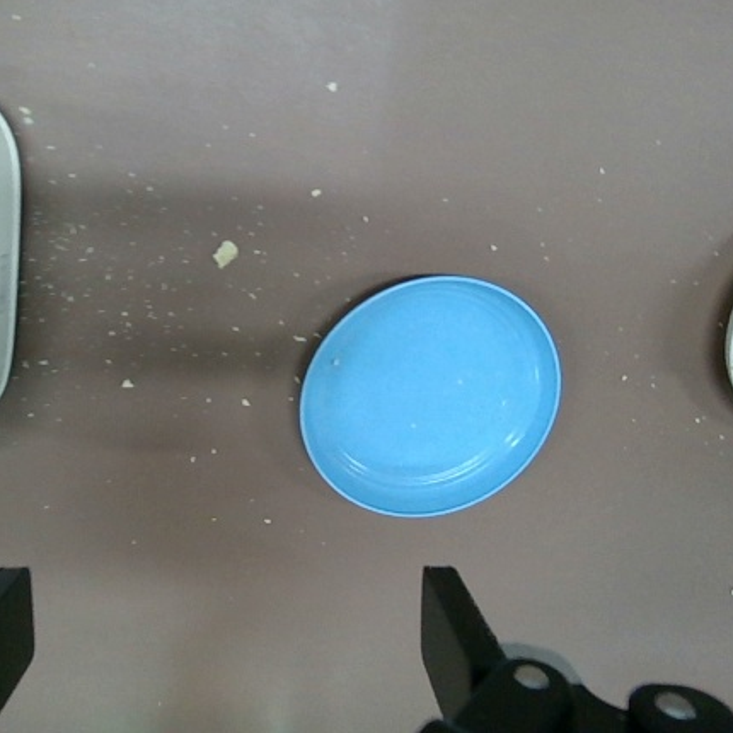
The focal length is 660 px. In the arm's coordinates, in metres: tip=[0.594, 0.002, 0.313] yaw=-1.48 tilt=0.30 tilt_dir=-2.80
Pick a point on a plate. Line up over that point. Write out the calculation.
Plate: pixel (430, 396)
Going straight down, the gripper lands at: (220, 253)
Gap right in the image ~ 0.156 m
Gap up in the image ~ -0.118 m
Image right, in the arm's axes = (cos(yaw), sin(yaw)) = (cos(-1.48), sin(-1.48)) = (0.091, -0.996)
Image up, in the arm's axes = (-sin(yaw), cos(yaw)) = (0.996, 0.091)
Move = gap right * image right + gap up * image up = 0.156 * (0.091, -0.996) + (-0.118) * (0.996, 0.091) = (-0.103, -0.166) m
Goal = tip + move = (0.594, 0.002) + (-0.103, -0.166) = (0.491, -0.164) m
Distance to move = sqrt((-0.103)**2 + (-0.166)**2) = 0.195 m
Lined up already (within 0.02 m)? 0.195 >= 0.02, so no
